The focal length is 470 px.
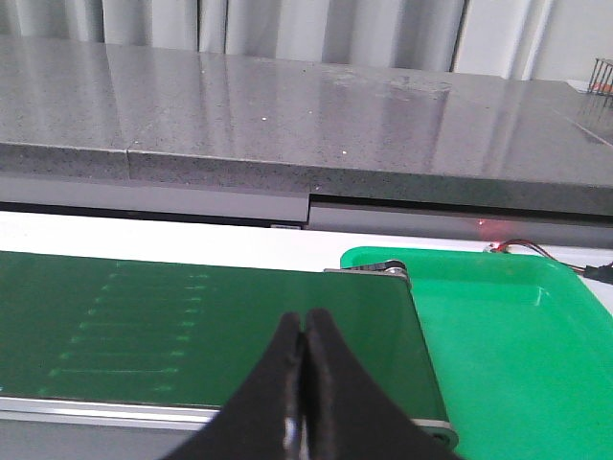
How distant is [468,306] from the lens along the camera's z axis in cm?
50.8

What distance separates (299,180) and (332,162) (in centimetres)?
4.8

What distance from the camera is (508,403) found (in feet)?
1.297

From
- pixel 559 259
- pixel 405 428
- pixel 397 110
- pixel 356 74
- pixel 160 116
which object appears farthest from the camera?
pixel 356 74

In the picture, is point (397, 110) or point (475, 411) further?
point (397, 110)

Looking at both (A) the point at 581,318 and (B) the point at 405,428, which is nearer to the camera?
(B) the point at 405,428

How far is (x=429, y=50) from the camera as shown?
43.78 inches

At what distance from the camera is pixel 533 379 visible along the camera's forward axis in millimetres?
421

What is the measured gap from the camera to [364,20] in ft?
3.547

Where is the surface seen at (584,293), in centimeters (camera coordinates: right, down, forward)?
(28.7, 7.6, 48.6)

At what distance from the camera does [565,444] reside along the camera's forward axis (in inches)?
14.35

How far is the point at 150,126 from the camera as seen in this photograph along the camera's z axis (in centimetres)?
64.3

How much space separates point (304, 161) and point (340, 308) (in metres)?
0.246

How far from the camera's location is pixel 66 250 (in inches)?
21.46

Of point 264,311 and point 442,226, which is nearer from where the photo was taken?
point 264,311

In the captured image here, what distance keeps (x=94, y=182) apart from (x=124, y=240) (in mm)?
87

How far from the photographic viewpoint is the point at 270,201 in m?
0.606

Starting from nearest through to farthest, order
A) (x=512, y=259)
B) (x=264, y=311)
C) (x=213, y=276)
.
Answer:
(x=264, y=311) → (x=213, y=276) → (x=512, y=259)

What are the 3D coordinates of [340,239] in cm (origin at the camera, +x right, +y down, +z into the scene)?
(4.8, 2.6, 60.6)

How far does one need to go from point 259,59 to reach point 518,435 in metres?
0.911

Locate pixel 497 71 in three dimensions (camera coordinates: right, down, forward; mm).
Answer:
(457, -347, 1119)

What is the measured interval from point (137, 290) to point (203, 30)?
0.842 m
